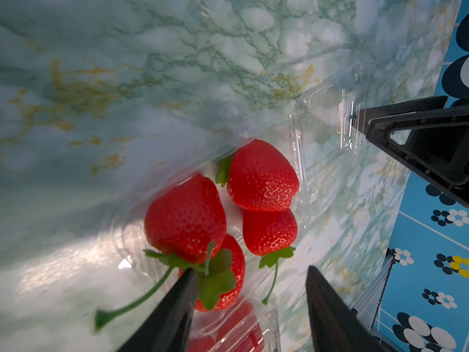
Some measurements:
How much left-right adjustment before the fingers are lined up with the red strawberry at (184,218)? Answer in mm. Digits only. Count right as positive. -31
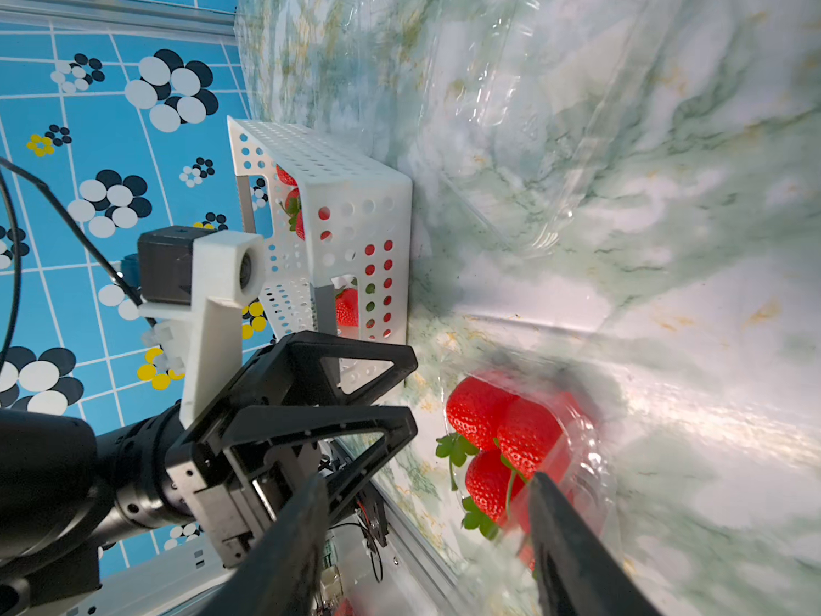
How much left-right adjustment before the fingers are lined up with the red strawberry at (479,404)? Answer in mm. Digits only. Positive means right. +34
